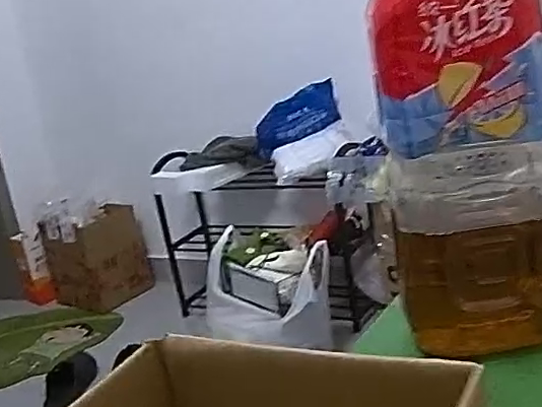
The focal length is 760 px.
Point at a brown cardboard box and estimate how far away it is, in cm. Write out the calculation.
Pixel: (95, 270)
Endpoints: (51, 275), (146, 245)
Span in pixels = √((146 - 51)² + (275 - 245)²) = 100 px
Physical span ≈ 35.6 cm
Depth = focal length × physical span / span in pixels = 760 × 35.6 / 100 = 270.6 cm
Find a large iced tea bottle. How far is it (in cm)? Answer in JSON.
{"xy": [457, 17], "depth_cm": 39.7}
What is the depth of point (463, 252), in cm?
44.5
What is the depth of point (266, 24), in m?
2.082
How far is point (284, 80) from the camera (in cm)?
212.9
